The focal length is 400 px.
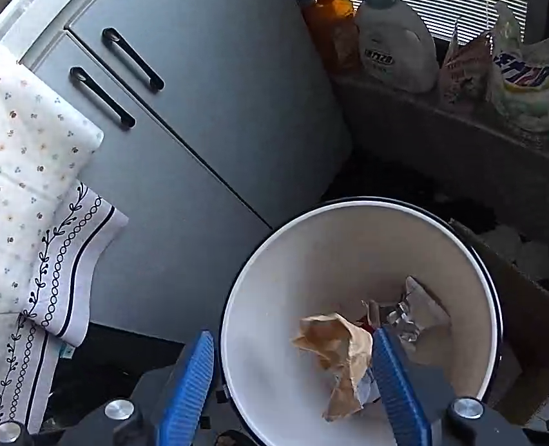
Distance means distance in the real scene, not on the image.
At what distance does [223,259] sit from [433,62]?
0.58 m

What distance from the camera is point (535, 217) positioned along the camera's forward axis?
79.7 cm

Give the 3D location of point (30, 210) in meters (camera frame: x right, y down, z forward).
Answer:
(-0.283, -0.016, 0.398)

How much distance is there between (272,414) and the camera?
0.34 metres

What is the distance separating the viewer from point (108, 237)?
0.53m

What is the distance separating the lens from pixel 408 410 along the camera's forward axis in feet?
0.25

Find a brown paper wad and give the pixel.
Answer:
(335, 345)

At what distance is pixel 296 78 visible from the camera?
738mm

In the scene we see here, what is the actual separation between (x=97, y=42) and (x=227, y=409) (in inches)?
38.00

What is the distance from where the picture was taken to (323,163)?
3.205ft

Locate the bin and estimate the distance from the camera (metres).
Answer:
(264, 306), 0.391 metres

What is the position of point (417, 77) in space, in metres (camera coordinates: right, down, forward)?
(0.273, -0.283, 0.694)

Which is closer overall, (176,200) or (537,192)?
(176,200)

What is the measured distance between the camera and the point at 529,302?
505mm

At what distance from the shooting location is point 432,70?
67.4cm

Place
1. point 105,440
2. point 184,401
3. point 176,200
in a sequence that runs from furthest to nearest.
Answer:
point 176,200 → point 184,401 → point 105,440

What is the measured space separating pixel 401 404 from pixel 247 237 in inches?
31.06

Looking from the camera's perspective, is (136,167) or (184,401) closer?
(184,401)

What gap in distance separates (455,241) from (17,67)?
0.45 m
